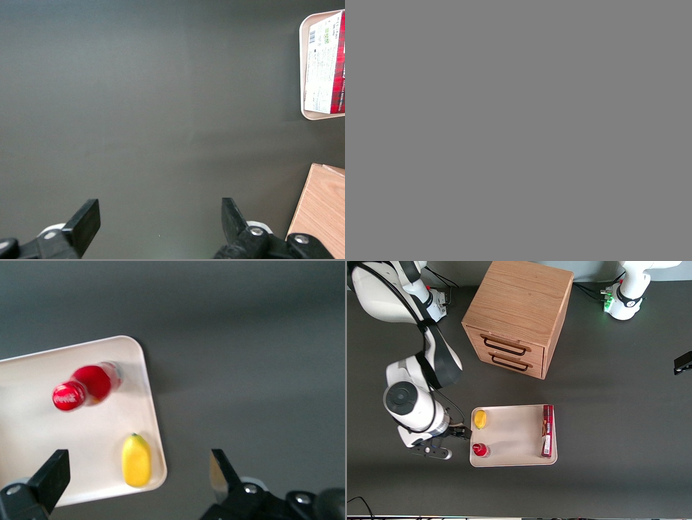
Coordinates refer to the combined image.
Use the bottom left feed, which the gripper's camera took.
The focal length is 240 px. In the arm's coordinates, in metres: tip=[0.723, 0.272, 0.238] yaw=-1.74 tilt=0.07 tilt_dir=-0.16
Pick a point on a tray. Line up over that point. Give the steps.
Tray: at (24, 408)
Going straight down, the gripper lands at: (147, 395)
Gap right in the picture ≈ -0.208 m
Gap up in the picture ≈ -0.020 m
Picture right, in the arm's axes = (cos(yaw), sin(yaw)) = (cos(-1.74), sin(-1.74)) = (-0.168, -0.986)
Picture up, in the arm's axes = (-sin(yaw), cos(yaw)) = (0.986, -0.168)
Move = gap right * picture right + gap up * picture up = -0.208 * (-0.168, -0.986) + (-0.020) * (0.986, -0.168) = (0.015, 0.208) m
Goal = tip + move = (0.723, 0.272) + (0.015, 0.208) = (0.738, 0.480) m
Length of the move = sqrt(0.015^2 + 0.208^2) = 0.209 m
Lined up to begin with (within 0.02 m)? 0.209 >= 0.02, so no
